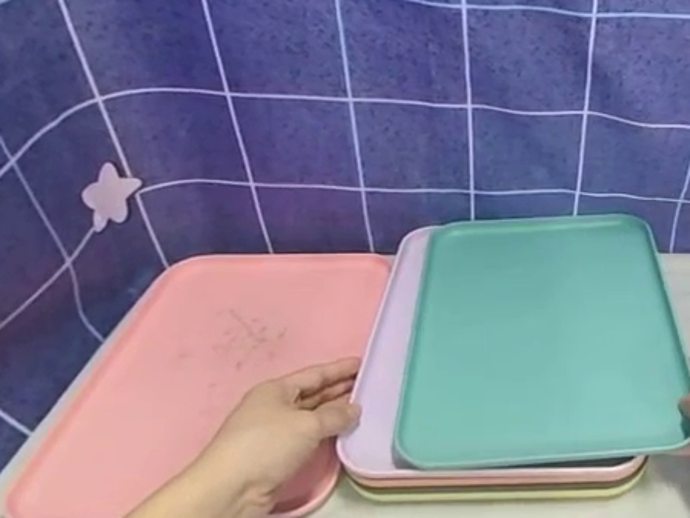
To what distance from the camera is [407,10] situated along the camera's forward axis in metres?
0.587

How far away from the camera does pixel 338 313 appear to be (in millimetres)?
746

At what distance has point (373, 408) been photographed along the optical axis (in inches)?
22.82

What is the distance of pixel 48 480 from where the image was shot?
64.1cm

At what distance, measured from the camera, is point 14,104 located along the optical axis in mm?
648

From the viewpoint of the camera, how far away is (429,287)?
0.675 metres

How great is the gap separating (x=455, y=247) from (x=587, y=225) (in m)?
0.134

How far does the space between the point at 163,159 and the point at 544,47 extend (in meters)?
0.387

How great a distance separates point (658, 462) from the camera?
0.520 metres

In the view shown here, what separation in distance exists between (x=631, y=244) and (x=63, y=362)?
0.504 meters

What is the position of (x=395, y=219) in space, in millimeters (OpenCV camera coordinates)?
(48, -44, 773)

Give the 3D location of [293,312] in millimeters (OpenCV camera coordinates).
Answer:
(-43, 53, 753)

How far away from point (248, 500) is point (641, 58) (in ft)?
1.449

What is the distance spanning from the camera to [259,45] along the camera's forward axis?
65.7 cm

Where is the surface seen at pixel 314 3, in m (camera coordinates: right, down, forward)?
(-0.028, -0.228, 0.611)

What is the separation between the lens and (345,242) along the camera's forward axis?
805 mm
